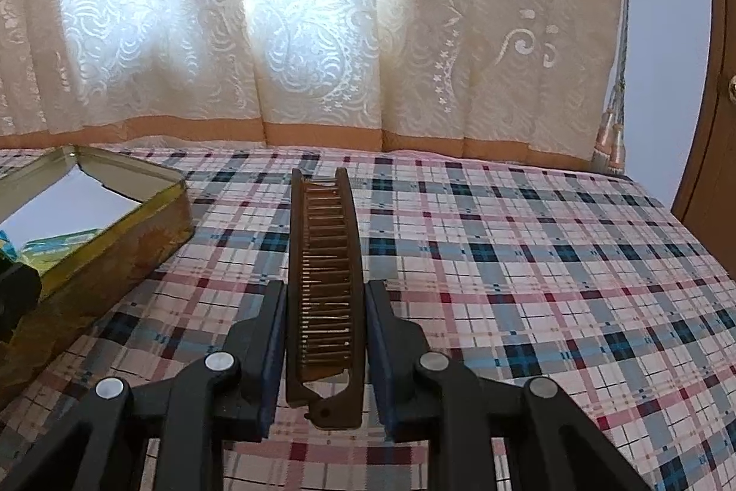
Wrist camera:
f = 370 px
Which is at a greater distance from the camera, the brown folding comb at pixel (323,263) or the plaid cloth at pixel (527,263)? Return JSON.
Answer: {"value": "plaid cloth"}
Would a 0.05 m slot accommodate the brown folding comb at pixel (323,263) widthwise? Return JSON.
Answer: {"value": true}
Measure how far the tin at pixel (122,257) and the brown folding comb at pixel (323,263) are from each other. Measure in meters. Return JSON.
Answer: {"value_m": 0.159}
